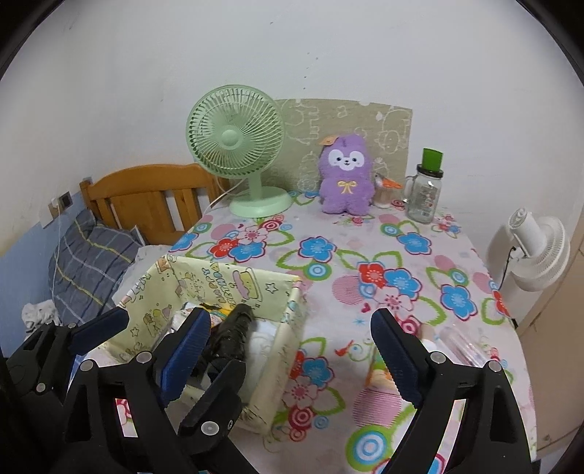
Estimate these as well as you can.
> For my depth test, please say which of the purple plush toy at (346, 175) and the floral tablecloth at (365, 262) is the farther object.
The purple plush toy
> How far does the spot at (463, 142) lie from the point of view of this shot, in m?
~0.462 metres
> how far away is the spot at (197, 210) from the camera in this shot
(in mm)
~778 millimetres
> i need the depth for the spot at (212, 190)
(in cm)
~69.7 centimetres
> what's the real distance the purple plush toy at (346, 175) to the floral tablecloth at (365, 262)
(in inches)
~9.2 inches
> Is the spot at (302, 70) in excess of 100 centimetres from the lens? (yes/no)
No
